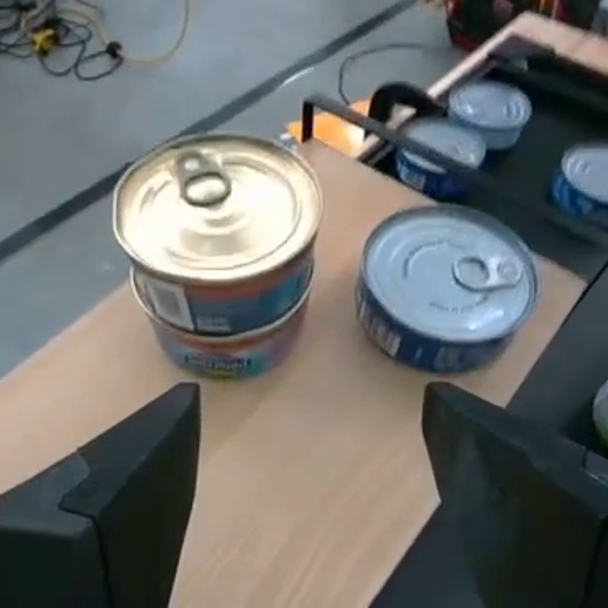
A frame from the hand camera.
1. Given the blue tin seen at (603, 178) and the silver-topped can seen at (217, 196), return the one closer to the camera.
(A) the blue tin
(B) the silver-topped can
B
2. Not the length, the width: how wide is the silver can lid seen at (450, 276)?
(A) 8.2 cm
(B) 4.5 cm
A
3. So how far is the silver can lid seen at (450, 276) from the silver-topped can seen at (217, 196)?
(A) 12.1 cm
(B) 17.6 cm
A
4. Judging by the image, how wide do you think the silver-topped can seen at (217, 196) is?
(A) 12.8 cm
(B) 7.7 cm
B
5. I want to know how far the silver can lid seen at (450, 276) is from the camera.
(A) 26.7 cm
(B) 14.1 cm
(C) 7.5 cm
A
